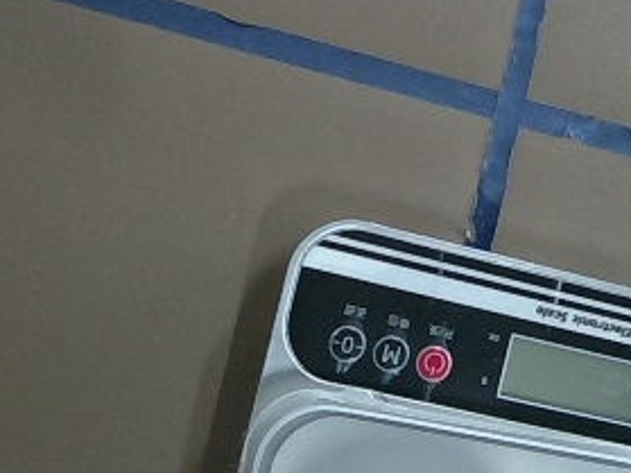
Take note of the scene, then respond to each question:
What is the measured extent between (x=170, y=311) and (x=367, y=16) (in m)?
0.116

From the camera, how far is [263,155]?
1.128ft

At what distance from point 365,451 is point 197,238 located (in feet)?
0.282

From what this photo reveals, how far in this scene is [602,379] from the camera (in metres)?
0.349

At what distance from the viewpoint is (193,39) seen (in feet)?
1.109

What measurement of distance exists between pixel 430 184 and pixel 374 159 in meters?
0.021

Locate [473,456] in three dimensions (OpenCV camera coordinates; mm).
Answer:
(49, 68, 327)

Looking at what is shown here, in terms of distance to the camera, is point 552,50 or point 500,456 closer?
point 500,456

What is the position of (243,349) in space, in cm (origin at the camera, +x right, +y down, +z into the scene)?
(-2.3, 3.7, 34.6)

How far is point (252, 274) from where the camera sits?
0.345 metres

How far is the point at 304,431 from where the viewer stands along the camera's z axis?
0.317m

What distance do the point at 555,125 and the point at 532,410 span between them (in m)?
0.099

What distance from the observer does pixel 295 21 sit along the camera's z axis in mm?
343

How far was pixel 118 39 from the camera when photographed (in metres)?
0.334

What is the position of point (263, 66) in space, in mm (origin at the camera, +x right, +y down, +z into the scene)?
(-17, -55, 342)

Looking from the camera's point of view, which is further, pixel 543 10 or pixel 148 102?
pixel 543 10

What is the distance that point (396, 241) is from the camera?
335 millimetres

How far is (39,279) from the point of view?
13.13 inches

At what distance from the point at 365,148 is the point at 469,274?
2.15 inches

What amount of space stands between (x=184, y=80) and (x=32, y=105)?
0.047 m
